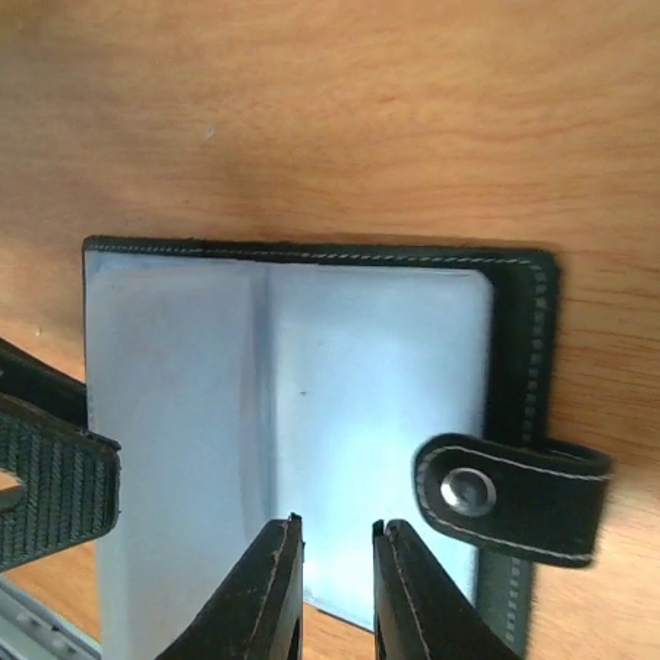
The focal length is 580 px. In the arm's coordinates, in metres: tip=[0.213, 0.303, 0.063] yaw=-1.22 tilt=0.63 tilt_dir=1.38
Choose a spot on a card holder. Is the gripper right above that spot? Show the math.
Card holder: at (313, 381)
Going straight down, the gripper lands at: (411, 493)
Offset right in the picture ≈ -0.035 m
Offset up in the picture ≈ 0.017 m
Picture right, in the arm's axes = (cos(yaw), sin(yaw)) = (cos(-1.22), sin(-1.22)) = (0.344, -0.939)
Picture up, in the arm's axes = (-sin(yaw), cos(yaw)) = (0.939, 0.344)
Move = offset right × picture right + offset up × picture up = -0.035 × (0.344, -0.939) + 0.017 × (0.939, 0.344) = (0.004, 0.039) m
New position = tip + move = (0.213, 0.303) + (0.004, 0.039) = (0.217, 0.342) m
Length of the move = √(0.004² + 0.039²) = 0.039 m
Lined up (within 0.02 m)? 0.039 ≥ 0.02, so no
